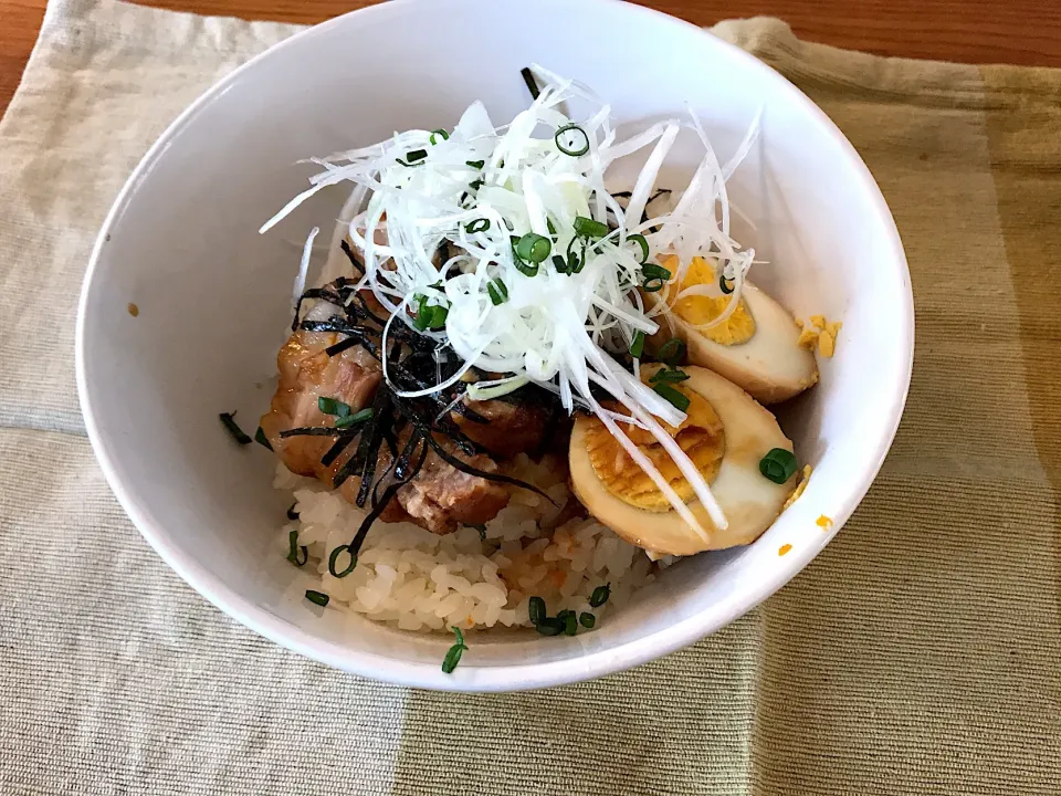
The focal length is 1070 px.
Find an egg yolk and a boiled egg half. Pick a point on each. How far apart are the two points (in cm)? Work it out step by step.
Egg yolk: at (631, 473), depth ≈ 23.3 cm
Boiled egg half: at (711, 449), depth ≈ 23.5 cm
Gap across the image ≈ 1.8 cm
Depth gap = 23.5 - 23.3 = 0.2 cm
Total distance = √(gap across the image² + depth gap²) = √(1.8² + 0.2²) = 1.8 cm
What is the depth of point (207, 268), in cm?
27.3
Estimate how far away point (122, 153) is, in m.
0.34
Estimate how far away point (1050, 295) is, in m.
0.30
